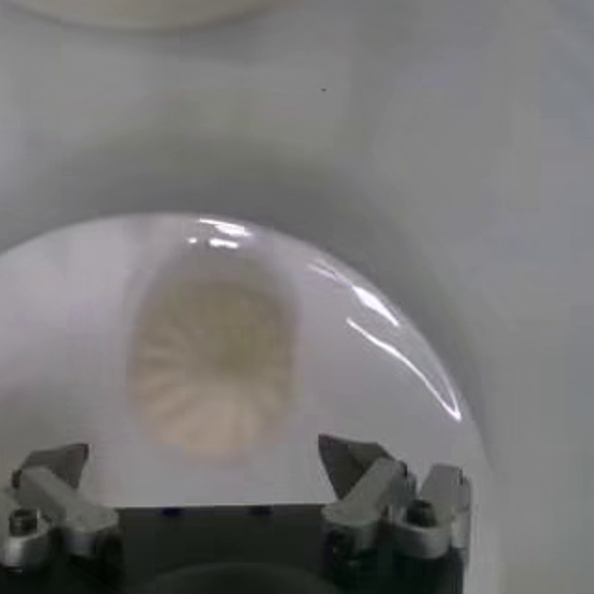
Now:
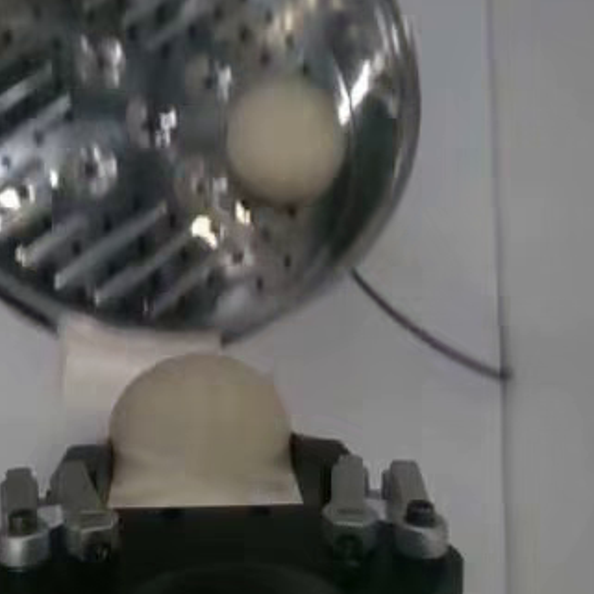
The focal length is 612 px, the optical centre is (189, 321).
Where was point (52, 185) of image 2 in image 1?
out of view
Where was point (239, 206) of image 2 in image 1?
out of view
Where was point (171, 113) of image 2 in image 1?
out of view
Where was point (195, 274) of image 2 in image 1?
out of view
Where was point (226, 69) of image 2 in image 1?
out of view
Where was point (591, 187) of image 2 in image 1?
out of view
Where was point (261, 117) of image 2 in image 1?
out of view
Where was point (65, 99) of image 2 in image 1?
out of view
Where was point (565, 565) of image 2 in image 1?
out of view
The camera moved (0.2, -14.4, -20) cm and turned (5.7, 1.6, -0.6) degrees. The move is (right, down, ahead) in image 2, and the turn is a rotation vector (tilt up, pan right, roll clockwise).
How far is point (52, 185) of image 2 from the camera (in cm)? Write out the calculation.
In image 1: out of view, so can't triangulate
Estimated depth ≈ 38.2 cm
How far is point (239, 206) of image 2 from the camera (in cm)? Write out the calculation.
In image 1: out of view, so can't triangulate
Estimated depth ≈ 39.9 cm
